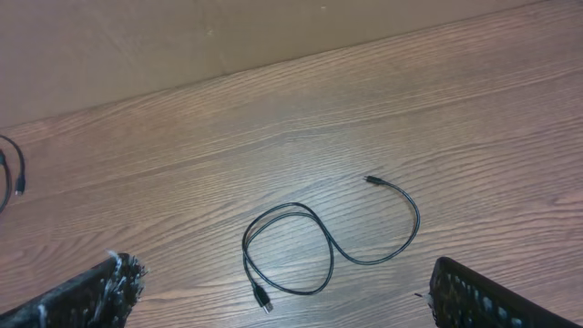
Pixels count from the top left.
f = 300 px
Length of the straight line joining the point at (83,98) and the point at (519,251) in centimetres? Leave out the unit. 79.8
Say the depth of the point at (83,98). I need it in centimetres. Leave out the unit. 56.2
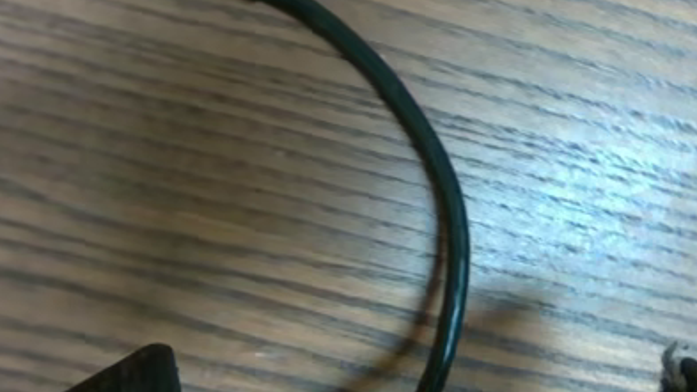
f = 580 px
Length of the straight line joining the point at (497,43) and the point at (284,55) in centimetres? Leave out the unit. 4.9
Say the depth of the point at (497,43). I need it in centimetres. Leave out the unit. 12.9
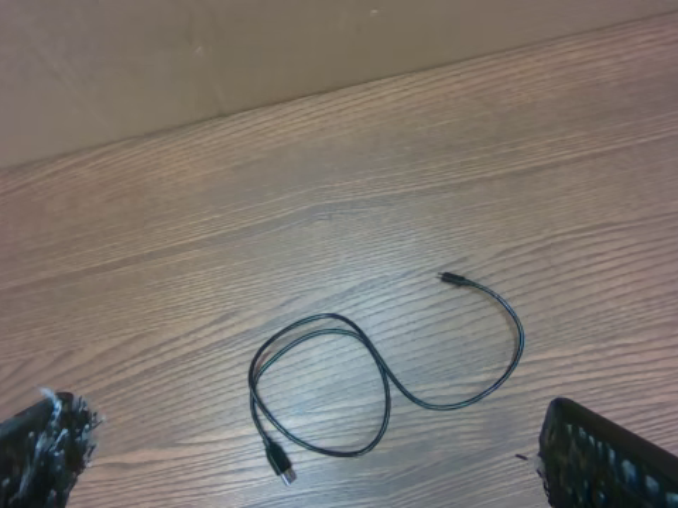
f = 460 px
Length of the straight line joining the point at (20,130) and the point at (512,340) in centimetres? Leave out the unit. 60.5
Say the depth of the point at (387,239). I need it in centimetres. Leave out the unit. 52.2
